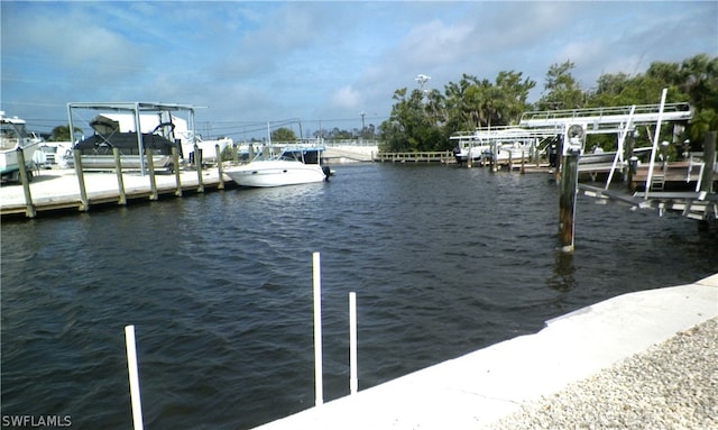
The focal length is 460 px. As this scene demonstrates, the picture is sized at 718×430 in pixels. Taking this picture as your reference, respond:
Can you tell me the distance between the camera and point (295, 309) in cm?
990

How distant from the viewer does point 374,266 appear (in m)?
13.1

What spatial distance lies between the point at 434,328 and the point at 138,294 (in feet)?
24.0

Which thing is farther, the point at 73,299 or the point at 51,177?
the point at 51,177

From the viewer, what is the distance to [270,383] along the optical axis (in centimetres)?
687

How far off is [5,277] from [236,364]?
10088 mm

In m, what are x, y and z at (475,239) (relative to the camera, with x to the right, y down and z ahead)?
(4.06, 0.86, 16.17)

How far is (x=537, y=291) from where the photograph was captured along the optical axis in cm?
1037

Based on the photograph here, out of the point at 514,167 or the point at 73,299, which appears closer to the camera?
the point at 73,299

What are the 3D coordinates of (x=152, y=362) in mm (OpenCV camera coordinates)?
(-3447, 2447, 7699)

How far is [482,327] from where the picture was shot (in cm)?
849

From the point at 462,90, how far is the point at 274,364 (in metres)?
77.2

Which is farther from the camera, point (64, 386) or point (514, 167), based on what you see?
point (514, 167)

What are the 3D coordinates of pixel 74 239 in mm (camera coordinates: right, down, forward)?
(-11294, 980, 18359)

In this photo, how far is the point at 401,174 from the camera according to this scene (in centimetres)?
5219

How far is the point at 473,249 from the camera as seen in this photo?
14617 mm

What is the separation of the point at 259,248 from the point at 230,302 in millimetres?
5842

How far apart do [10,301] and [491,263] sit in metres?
12.3

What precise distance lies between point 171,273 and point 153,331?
14.6ft

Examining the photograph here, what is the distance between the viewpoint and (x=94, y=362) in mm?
7832

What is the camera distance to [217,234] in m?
19.2

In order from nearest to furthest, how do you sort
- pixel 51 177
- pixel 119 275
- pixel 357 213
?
pixel 119 275 < pixel 357 213 < pixel 51 177

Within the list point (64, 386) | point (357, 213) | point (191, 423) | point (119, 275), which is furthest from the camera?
point (357, 213)
